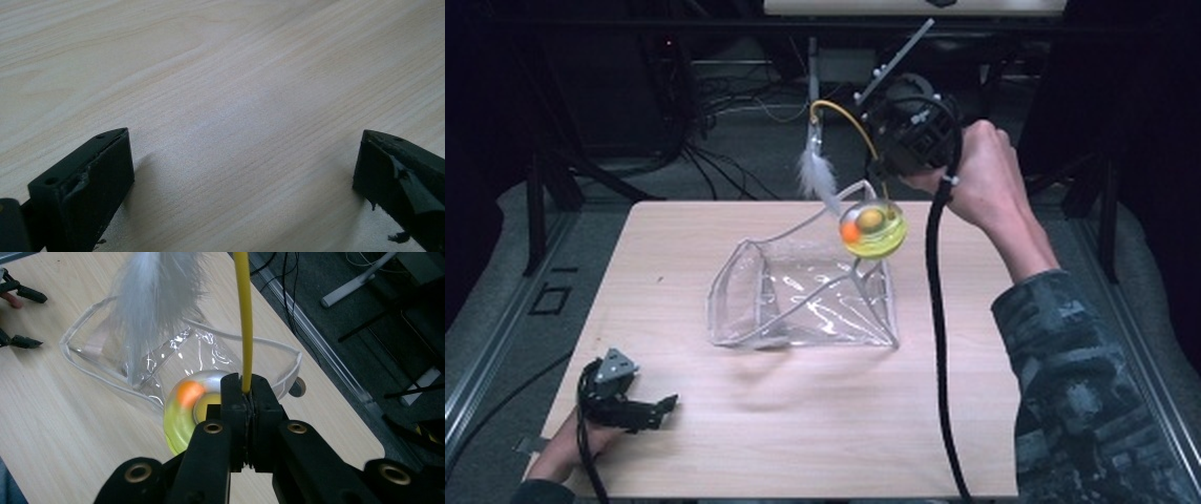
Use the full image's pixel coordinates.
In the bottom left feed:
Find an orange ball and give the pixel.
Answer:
(189, 393)

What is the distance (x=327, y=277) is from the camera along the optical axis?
147.1 centimetres

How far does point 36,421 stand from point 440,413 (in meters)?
1.897

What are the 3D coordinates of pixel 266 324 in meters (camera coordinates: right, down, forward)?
(0.104, -0.128, 0.541)

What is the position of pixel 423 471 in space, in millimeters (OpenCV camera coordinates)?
(1076, 497, 1212)

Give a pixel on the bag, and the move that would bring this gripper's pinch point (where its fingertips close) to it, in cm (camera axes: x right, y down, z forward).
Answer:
(173, 352), offset (-10.9, -5.9, 36.1)

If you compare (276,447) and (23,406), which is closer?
(276,447)

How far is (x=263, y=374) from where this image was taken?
1.653 feet

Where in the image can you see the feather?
[154, 299]

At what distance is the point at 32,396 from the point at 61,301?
7.75 inches

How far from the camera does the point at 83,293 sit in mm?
474

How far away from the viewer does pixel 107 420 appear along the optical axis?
1.358 ft

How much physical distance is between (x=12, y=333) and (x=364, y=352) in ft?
5.163

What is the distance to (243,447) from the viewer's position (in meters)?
0.084

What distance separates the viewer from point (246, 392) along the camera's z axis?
0.101m

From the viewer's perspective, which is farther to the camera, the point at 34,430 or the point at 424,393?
the point at 424,393

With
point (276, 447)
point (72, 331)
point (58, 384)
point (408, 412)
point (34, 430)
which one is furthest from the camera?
point (408, 412)

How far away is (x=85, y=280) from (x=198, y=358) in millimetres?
293

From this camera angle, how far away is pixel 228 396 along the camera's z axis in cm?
9.1

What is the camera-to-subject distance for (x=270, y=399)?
8.6 cm
